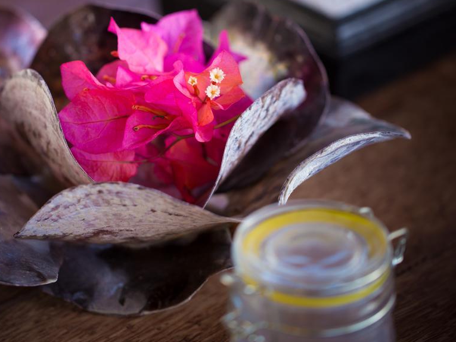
breadth of the pink flower cluster at 155,107 - 3.4 in.
estimated depth of the yellow jar lid - 18.0 in.
the yellow jar lid at 313,252 → the glass jar at 313,285 length - 0.6 in.
the yellow jar lid span - 2.3 in.
the glass jar depth from viewpoint - 17.5 in.
